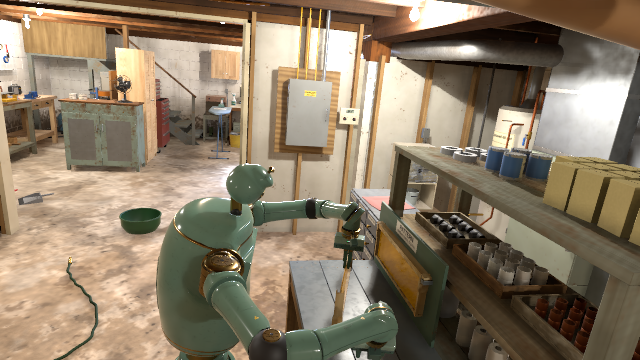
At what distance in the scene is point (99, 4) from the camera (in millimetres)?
3213

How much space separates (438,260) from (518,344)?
33.8cm

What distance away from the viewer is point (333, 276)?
1.652m

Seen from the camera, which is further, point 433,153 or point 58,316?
point 58,316

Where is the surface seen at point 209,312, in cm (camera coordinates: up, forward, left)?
(-39.6, 114.7, 33.0)

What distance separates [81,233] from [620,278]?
13.780ft

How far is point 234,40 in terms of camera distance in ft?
26.663

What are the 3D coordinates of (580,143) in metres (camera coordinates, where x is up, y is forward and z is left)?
(0.220, 2.316, -1.571)

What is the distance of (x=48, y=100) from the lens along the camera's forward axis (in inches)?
271.64

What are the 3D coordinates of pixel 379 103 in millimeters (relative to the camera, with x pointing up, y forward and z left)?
(742, 3726, -577)

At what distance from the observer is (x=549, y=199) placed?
97.9 cm

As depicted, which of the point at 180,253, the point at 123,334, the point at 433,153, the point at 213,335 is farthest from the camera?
the point at 123,334

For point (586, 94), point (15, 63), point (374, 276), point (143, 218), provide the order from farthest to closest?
1. point (15, 63)
2. point (143, 218)
3. point (586, 94)
4. point (374, 276)

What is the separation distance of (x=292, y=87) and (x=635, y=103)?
2489 millimetres

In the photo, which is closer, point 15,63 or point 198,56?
point 15,63

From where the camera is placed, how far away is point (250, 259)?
3.958ft

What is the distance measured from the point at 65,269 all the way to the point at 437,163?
3.117m

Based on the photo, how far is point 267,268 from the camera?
3386 mm

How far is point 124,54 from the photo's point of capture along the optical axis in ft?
19.009

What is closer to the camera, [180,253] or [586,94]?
[180,253]

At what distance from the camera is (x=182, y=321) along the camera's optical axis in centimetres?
117.0

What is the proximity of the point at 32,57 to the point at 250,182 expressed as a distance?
325.21 inches

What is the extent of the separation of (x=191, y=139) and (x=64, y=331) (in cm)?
604.4
